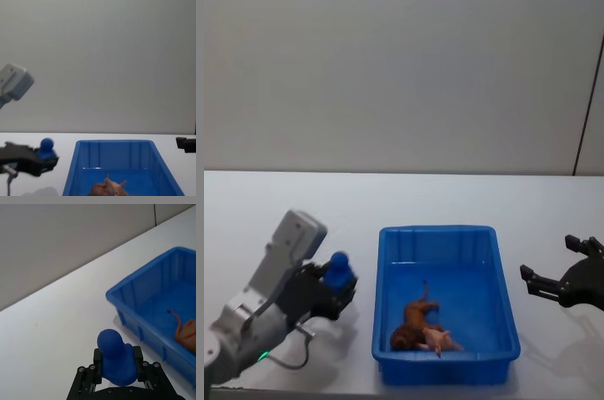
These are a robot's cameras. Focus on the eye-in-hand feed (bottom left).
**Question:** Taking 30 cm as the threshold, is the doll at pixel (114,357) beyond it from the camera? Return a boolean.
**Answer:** False

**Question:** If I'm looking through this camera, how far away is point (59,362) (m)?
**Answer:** 0.247 m.

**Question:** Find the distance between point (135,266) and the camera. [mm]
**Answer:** 365 mm.

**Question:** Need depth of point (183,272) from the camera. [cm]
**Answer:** 31.6 cm.

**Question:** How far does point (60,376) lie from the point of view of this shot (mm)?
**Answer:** 233 mm.

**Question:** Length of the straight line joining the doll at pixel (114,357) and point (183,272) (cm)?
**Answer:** 25.0 cm.

